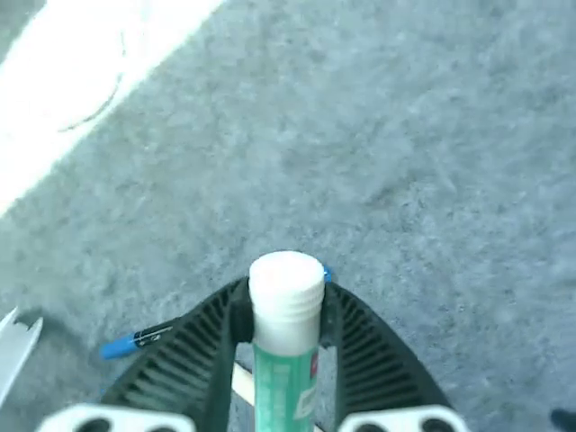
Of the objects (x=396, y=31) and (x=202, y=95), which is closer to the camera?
(x=396, y=31)

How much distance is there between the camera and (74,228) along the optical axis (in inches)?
8.96

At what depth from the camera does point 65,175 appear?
0.733 feet

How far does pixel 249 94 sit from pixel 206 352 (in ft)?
0.446

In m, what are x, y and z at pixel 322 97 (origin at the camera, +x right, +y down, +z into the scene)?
(0.011, -0.055, 0.189)

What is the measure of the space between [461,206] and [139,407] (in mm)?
154

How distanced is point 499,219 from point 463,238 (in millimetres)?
17

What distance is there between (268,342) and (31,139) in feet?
0.632

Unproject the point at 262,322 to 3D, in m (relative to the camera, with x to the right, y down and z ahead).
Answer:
(-0.010, 0.030, 0.116)

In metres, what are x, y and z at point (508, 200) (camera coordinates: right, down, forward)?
(0.092, -0.007, 0.179)

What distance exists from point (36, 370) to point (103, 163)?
139 millimetres

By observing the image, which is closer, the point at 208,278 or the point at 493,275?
the point at 493,275

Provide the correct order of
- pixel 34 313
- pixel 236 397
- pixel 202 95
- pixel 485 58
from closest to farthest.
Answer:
pixel 485 58, pixel 202 95, pixel 236 397, pixel 34 313

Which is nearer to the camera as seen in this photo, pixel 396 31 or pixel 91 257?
pixel 396 31

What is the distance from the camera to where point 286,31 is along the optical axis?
18.7 cm

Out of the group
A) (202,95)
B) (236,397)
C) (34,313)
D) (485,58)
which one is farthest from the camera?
(34,313)

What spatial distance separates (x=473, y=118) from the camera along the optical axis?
17.7cm

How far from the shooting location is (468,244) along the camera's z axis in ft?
0.608

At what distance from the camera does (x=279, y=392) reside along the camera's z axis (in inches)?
4.91

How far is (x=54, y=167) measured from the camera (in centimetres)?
22.4

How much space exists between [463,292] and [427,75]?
0.327 feet

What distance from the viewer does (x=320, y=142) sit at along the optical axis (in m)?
0.192

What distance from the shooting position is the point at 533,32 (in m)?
0.167
